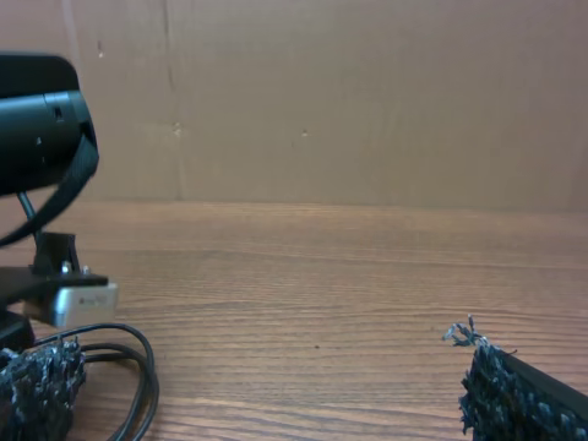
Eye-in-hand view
The depth of point (x=366, y=180) is 62.3 cm.
From the viewpoint of this photo, point (x=116, y=161) is 61.3 cm away.
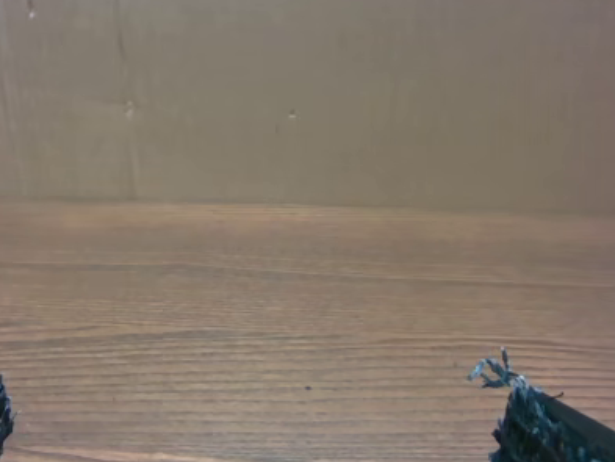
The depth of point (x=521, y=439) is 9.4 cm.
From the viewpoint of this photo, point (x=287, y=251) is 52.8 cm away.
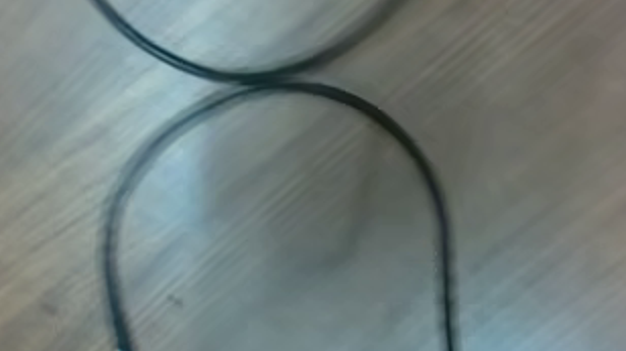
The depth of point (x=200, y=333) is 31.6 cm.
From the viewpoint of this photo, point (x=289, y=163) is 30.7 cm away.
